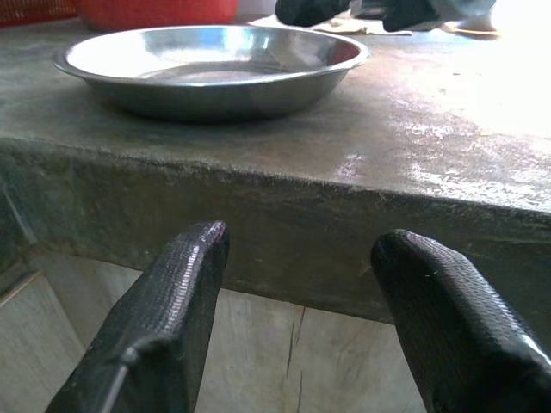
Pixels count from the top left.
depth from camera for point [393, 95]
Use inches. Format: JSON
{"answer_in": 9.3}

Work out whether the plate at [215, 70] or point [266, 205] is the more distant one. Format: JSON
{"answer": "plate at [215, 70]"}

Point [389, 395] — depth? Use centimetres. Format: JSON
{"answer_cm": 24.8}

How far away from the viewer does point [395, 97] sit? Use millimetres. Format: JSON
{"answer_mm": 233}

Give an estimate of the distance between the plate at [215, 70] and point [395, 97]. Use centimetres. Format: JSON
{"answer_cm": 13.7}

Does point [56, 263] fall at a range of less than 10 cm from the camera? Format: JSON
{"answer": false}

